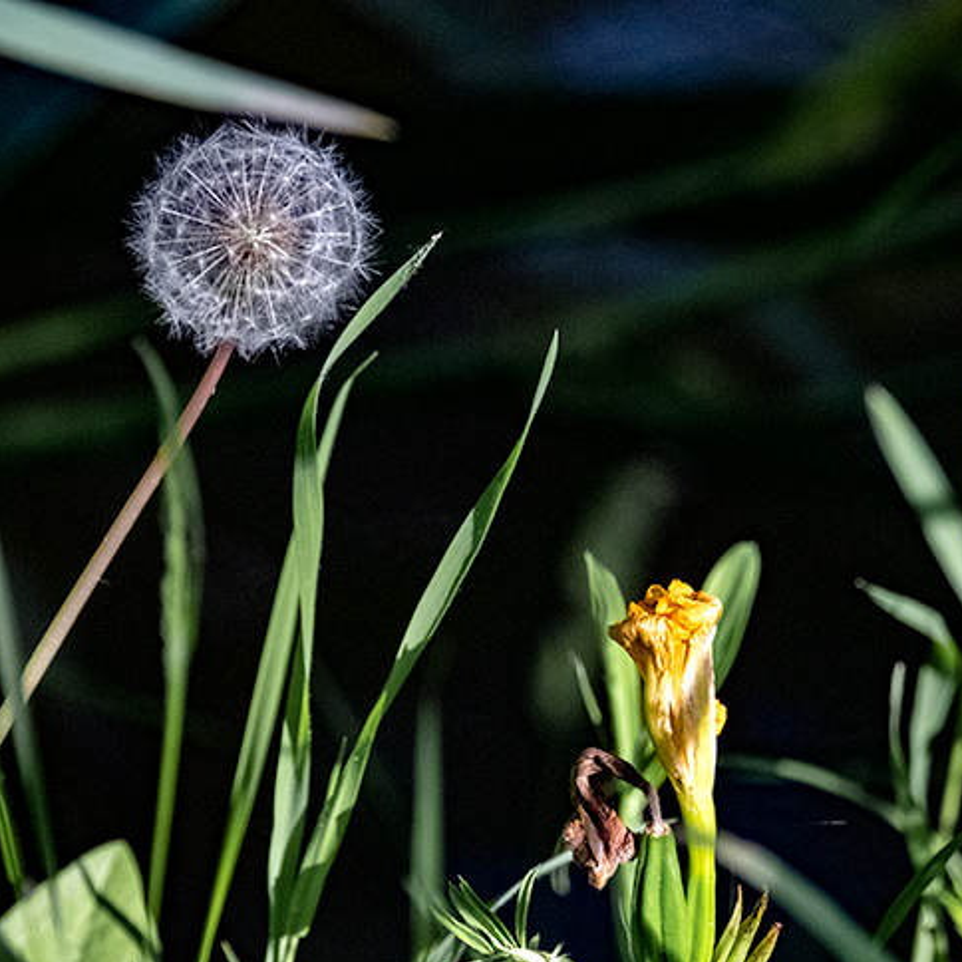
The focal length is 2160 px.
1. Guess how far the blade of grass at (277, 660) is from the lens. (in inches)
Close to 15.4 inches.
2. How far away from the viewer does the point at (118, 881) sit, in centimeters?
Somewhere near 42.8 centimeters.
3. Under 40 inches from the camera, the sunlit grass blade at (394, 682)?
yes
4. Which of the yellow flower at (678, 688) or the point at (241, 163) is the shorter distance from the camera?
Closer: the yellow flower at (678, 688)
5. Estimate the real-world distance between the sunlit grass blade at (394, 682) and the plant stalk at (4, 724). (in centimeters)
Approximately 9.8 centimeters.
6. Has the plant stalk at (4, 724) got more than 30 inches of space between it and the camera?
no
